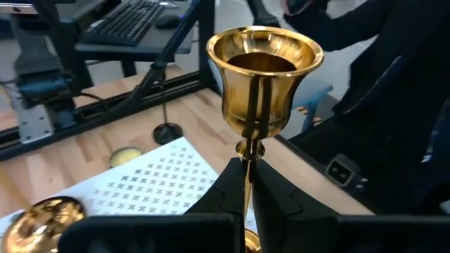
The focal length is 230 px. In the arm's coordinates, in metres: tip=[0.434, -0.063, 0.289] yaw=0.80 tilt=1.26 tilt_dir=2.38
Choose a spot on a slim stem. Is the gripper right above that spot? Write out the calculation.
Slim stem: at (249, 150)
Going straight down, the gripper lands at: (248, 168)
Gap right in the image ≈ -0.001 m
Gap up in the image ≈ -0.004 m
Image right, in the arm's axes = (cos(yaw), sin(yaw)) = (cos(0.80), sin(0.80)) = (0.697, 0.717)
Image up, in the arm's axes = (-sin(yaw), cos(yaw)) = (-0.717, 0.697)
Move = gap right · image right + gap up · image up = -0.001 · (0.697, 0.717) + (-0.004) · (-0.717, 0.697) = (0.002, -0.004) m
Target = tip + move = (0.434, -0.063) + (0.002, -0.004) = (0.436, -0.067) m
Length of the move = √(0.002² + (-0.004)²) = 0.004 m
Lined up (within 0.02 m)? 0.004 < 0.02, so yes
